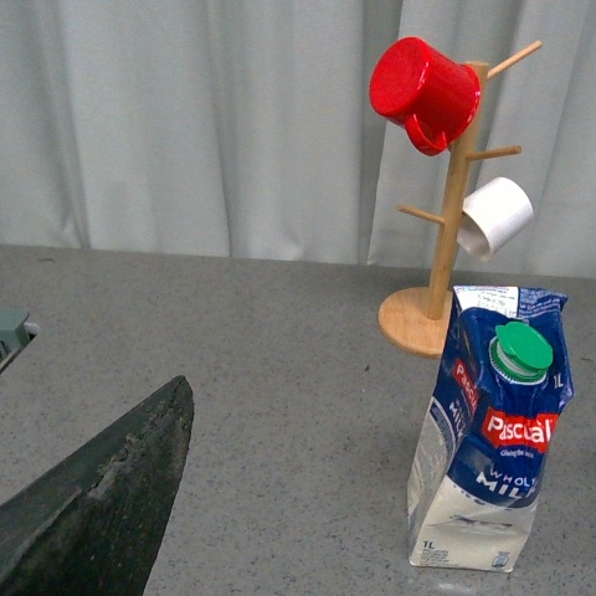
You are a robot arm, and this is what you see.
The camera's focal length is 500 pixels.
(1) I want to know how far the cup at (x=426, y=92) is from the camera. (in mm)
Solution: The cup at (x=426, y=92) sits about 388 mm away.
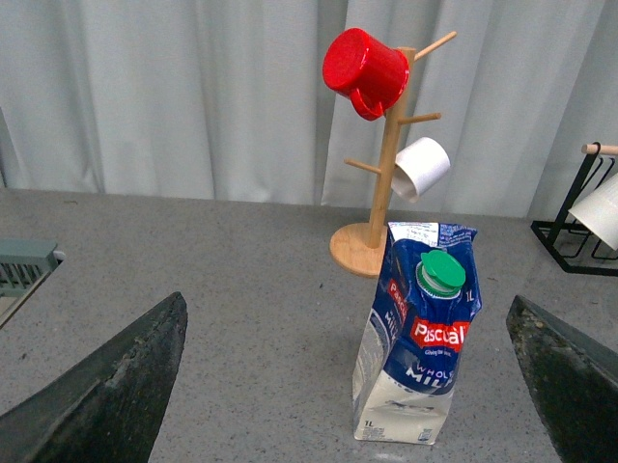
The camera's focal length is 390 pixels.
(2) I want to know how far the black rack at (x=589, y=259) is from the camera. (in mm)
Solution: The black rack at (x=589, y=259) sits about 608 mm away.
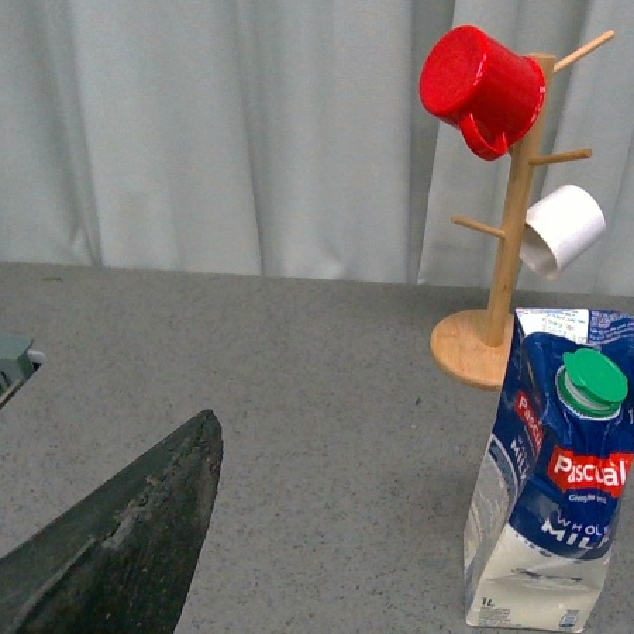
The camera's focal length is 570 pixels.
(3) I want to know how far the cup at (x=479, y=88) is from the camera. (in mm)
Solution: The cup at (x=479, y=88) sits about 384 mm away.
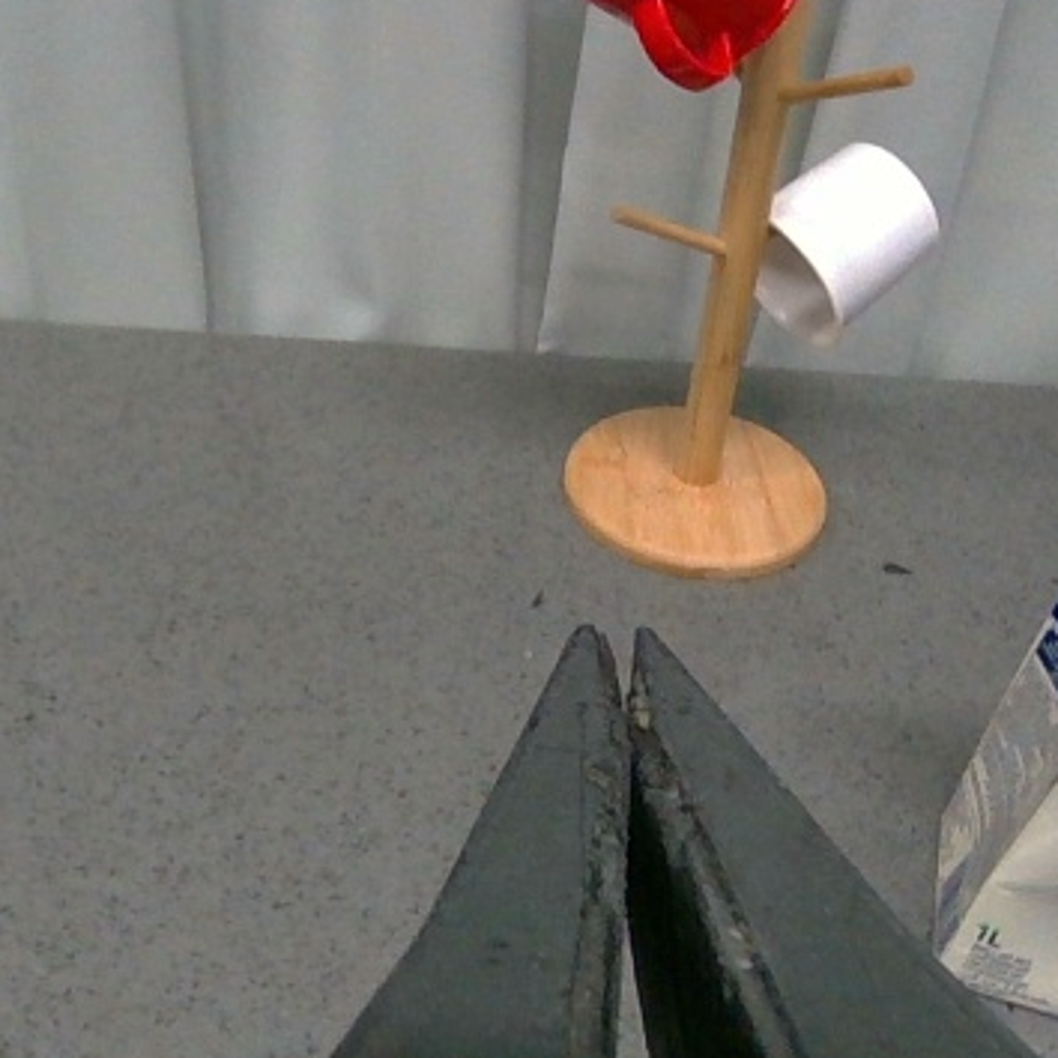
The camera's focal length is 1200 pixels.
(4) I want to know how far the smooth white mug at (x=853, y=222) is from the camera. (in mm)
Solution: The smooth white mug at (x=853, y=222) sits about 512 mm away.
